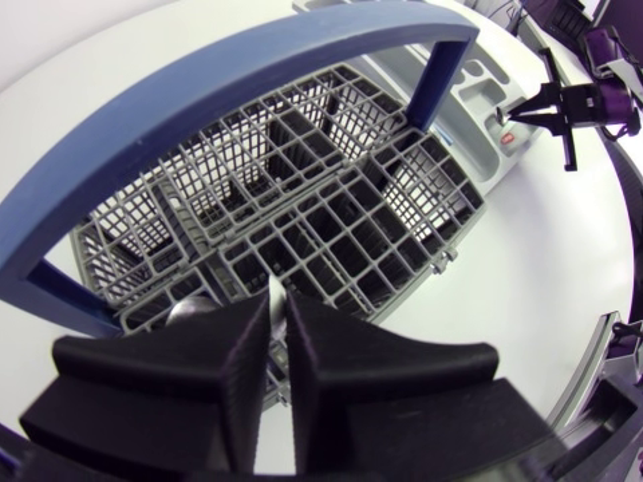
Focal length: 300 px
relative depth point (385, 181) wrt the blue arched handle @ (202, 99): 12.0 centimeters
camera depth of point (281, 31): 5.9 centimeters
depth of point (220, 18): 37.7 centimeters
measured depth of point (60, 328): 19.9 centimeters
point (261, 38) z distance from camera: 5.8 centimeters
